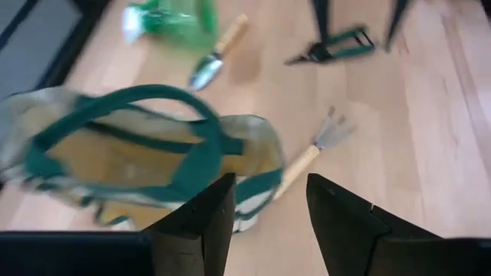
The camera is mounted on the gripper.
Query: How far must the fingertips go to be at the trowel seen at column 217, row 52? Report lengths in centimeters. Digits only.
Result: 34.1
